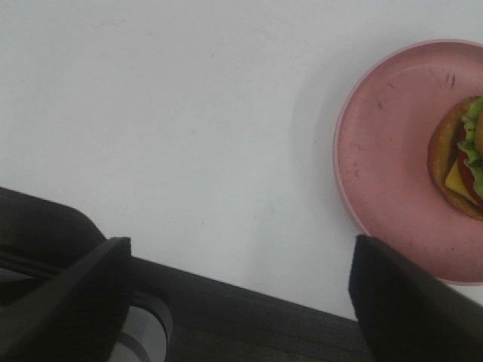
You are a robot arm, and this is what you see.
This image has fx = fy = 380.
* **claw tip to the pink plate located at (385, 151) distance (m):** 0.25
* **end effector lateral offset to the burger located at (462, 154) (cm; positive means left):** -17
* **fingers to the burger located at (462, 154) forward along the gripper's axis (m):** 0.17
